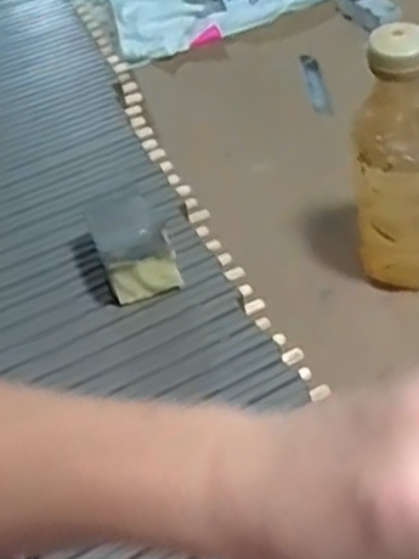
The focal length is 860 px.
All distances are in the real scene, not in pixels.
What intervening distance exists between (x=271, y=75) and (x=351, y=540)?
67.9 cm

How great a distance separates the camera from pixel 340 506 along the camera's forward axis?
0.240 metres

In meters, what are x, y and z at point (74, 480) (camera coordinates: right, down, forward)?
(-0.042, 0.064, 0.292)

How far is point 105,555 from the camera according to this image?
16.76 inches

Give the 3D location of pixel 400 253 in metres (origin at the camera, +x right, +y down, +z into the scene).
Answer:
(0.139, -0.019, 0.616)

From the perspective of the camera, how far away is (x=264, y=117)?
0.836 meters

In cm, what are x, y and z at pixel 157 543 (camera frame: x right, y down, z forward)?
(-1.6, 8.4, 28.9)

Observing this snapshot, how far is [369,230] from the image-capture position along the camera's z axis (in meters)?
0.621

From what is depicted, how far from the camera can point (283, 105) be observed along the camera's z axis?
836 millimetres

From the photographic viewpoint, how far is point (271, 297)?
2.554 ft

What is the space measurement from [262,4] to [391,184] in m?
0.446

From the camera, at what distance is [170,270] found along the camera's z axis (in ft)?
1.708

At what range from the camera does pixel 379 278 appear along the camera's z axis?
642 mm

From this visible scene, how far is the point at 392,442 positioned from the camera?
9.49 inches
